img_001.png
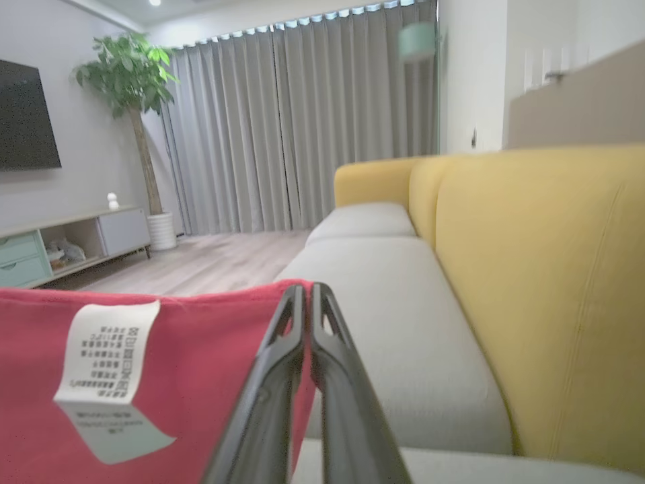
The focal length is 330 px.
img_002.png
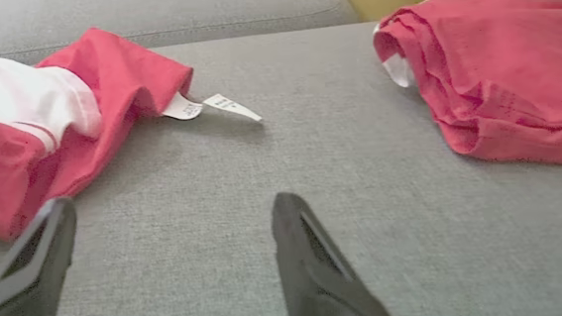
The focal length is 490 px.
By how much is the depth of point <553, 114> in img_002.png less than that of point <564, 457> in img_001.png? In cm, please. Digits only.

14.1

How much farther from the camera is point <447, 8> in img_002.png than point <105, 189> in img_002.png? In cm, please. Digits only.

7.2

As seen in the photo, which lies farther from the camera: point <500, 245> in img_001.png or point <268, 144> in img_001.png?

point <268, 144> in img_001.png

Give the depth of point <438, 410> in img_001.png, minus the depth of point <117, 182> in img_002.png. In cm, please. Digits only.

22.8

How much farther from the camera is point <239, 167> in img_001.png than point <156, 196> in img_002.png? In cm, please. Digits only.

343.4

